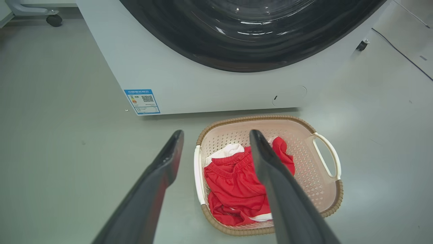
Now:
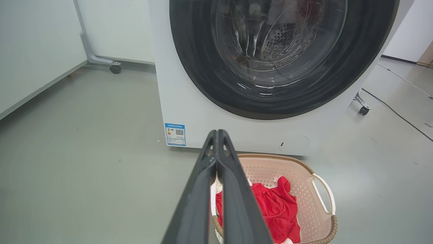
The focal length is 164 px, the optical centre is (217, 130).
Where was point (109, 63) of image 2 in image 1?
[43, 13]
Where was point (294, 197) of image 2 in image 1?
[291, 156]
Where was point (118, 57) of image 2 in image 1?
[53, 3]
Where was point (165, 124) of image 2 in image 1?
[125, 91]
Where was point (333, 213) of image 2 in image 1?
[338, 178]
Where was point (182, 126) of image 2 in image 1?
[149, 91]
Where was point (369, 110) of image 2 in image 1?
[367, 44]
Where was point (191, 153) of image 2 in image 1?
[169, 119]
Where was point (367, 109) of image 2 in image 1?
[365, 44]
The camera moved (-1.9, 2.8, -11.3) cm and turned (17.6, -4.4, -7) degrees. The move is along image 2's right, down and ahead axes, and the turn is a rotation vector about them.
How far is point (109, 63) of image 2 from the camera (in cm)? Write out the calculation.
In image 1: (43, 13)
Lens distortion: too large to triangulate
Depth: about 114.2 cm
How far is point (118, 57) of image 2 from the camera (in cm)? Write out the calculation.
In image 1: (53, 3)
Lens distortion: too large to triangulate
Depth: about 118.7 cm
